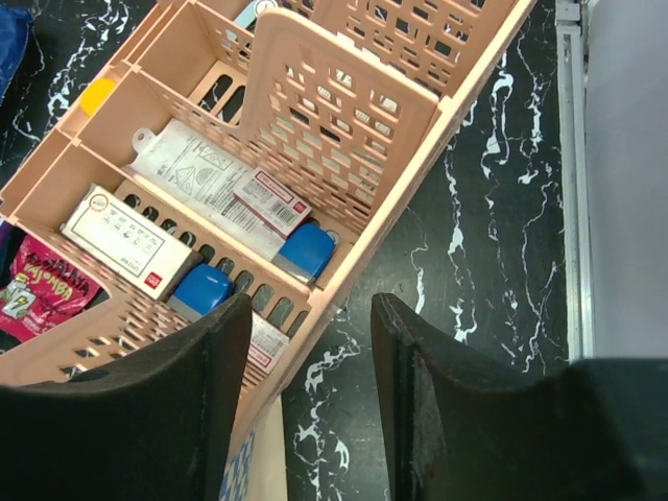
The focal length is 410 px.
The camera sees the spot at pixel column 45, row 267 at a depth of 39.9 centimetres.
Out of the spot at pixel column 421, row 104 and the spot at pixel column 652, row 248, the one further from the camera is the spot at pixel column 652, row 248.
The spot at pixel column 563, row 159 and the spot at pixel column 222, row 366 are 44.2 centimetres apart.
Straight-line distance, the spot at pixel column 45, row 267 to the spot at pixel column 28, row 279: 1.8 centimetres.
